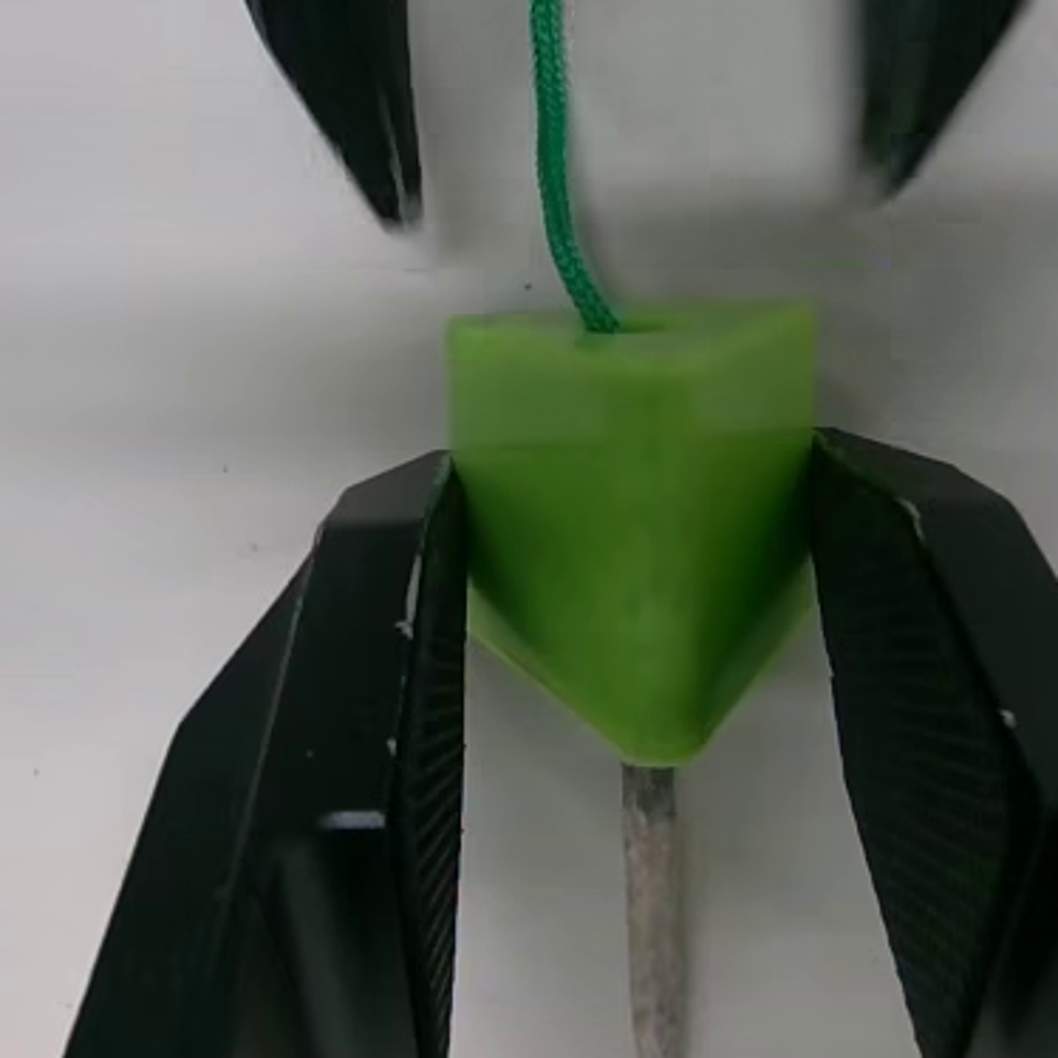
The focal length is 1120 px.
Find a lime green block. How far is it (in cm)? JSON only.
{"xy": [632, 462], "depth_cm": 7.8}
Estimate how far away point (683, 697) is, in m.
0.081
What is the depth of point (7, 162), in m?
0.110
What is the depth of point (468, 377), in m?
0.092
